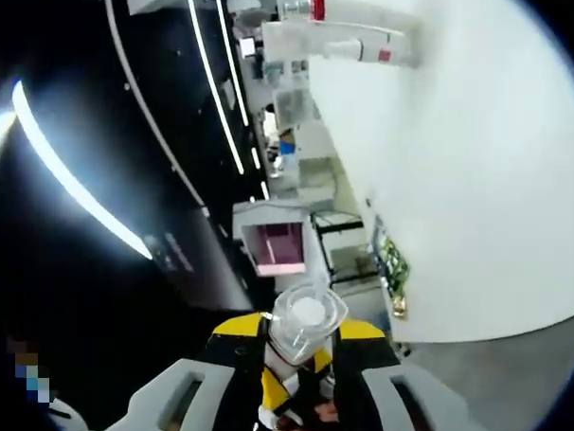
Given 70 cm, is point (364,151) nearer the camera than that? Yes.
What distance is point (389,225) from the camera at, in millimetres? 357 mm.
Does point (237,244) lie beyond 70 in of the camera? No.
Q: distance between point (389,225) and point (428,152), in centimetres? 18.7 cm.
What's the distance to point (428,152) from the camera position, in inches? 7.9 in.
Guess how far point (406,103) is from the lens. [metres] 0.218 m.
